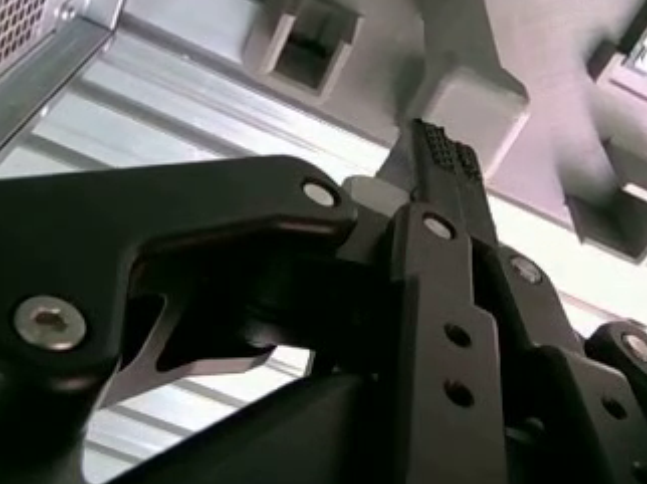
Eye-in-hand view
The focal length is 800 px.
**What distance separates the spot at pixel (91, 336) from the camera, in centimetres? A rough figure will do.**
8 centimetres

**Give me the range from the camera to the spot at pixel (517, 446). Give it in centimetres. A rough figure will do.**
9 centimetres

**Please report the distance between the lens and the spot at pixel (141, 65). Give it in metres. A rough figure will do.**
0.38 metres

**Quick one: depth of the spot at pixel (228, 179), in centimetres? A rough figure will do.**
11 centimetres

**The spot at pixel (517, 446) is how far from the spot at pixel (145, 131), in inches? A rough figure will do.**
13 inches

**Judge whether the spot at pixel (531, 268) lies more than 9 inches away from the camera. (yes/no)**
no

